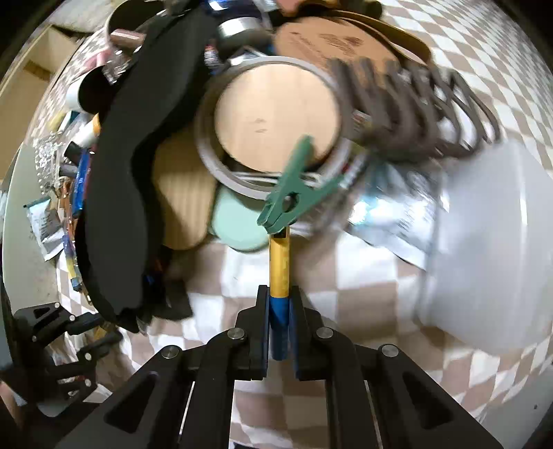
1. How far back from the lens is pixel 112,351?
approximately 16.1 cm
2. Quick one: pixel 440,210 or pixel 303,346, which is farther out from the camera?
pixel 440,210
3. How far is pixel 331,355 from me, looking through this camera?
approximately 6.4 cm
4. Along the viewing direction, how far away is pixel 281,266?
approximately 10.6 cm
